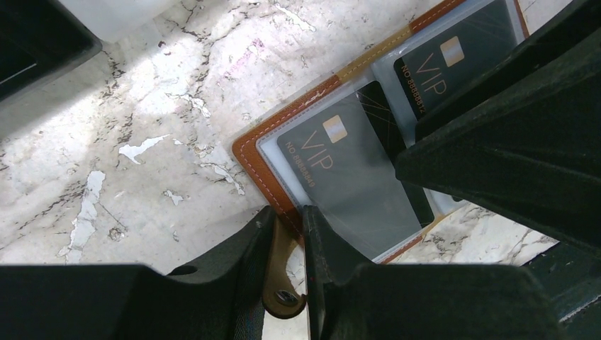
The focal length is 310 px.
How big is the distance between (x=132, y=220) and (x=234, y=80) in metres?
0.08

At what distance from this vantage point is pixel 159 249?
14.3 cm

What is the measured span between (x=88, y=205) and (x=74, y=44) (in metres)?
0.07

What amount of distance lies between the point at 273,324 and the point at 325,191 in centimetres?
8.2

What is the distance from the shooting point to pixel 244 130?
5.48 inches

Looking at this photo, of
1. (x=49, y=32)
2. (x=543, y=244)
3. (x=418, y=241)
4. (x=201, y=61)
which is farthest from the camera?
(x=543, y=244)

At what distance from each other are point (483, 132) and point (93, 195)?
153 millimetres

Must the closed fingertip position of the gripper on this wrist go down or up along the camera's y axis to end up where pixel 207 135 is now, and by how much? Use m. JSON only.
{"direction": "up", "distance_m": 0.035}

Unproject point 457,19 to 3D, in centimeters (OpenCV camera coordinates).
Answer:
(7.2, -7.2, 14.1)

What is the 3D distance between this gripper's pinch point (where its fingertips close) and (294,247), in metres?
0.02

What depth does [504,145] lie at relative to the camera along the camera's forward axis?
0.319ft

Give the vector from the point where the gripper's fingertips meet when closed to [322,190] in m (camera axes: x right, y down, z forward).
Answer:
(0.016, -0.010, 0.001)

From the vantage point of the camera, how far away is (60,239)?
13.1cm

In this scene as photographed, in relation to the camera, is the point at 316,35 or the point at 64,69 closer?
the point at 64,69

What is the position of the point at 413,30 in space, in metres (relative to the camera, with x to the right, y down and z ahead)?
(0.053, -0.069, 0.146)

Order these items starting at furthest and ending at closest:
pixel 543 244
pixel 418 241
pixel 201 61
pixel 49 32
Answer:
pixel 543 244 → pixel 418 241 → pixel 201 61 → pixel 49 32

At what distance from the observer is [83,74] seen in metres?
0.12

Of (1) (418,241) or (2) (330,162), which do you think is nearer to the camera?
(2) (330,162)

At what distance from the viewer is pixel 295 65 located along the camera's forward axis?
5.43 inches

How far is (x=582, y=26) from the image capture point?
0.10 meters

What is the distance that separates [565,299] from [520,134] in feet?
0.71

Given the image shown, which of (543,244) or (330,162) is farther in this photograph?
(543,244)

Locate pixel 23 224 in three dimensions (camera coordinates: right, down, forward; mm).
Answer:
(-116, 21, 126)

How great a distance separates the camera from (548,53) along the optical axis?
10.6cm

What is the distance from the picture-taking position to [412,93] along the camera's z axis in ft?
0.47

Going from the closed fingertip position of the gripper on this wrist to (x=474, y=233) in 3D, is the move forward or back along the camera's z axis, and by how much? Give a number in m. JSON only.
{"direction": "forward", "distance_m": 0.042}
